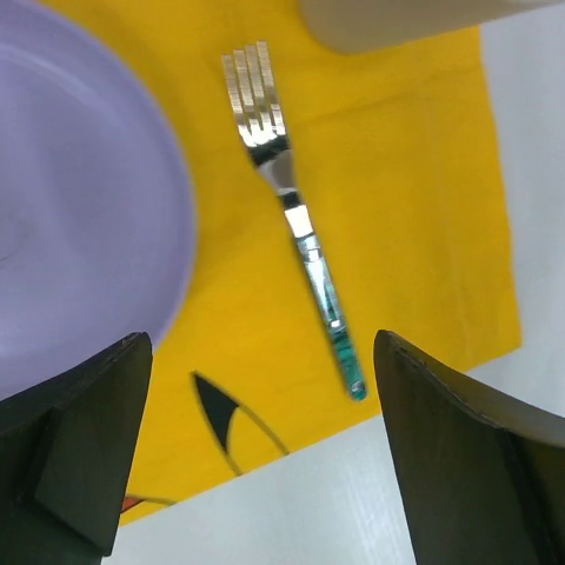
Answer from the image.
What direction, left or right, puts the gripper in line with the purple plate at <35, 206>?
Left.
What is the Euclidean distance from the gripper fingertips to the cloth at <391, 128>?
166 millimeters.
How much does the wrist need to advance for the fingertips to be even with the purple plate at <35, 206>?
89 millimeters.
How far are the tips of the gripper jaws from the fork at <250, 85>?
146 millimeters.
